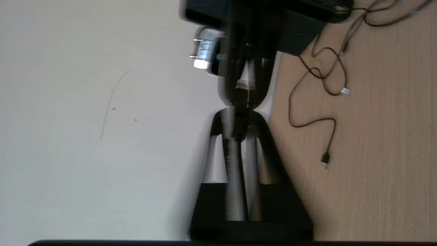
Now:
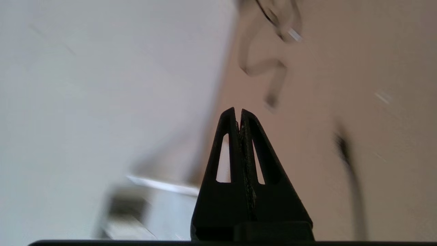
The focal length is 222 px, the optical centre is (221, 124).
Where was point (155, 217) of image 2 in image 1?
out of view
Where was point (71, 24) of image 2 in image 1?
[146, 107]
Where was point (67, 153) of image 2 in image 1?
[137, 223]
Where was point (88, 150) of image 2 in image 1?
[155, 220]
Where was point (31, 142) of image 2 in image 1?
[109, 214]
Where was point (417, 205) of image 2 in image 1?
out of view
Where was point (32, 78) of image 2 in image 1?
[114, 156]
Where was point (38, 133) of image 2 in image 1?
[115, 205]
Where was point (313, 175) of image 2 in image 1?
out of view
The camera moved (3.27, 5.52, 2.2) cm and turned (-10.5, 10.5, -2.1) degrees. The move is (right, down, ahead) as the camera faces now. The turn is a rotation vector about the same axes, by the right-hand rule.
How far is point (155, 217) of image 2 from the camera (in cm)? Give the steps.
Match in image 1: out of view, so can't triangulate
Estimated depth ≈ 49.7 cm
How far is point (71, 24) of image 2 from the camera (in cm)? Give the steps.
Match in image 1: (146, 107)
Lens distortion: small
With the camera's turn undone = (146, 107) rotated by (10.5, -10.5, 2.1) degrees = (95, 58)
Parallax in y = 58 − 24 = 34 px
Pixels from centre = 58 − 124 = -66 px
Depth = (focal length × move down − pixels from centre × move ahead) / parallax = (222 × 5.52 − (-66) × 2.2) / 34 = (1225.44 − (-145.2)) / 34 = 1370.64 / 34 = 40.3 cm
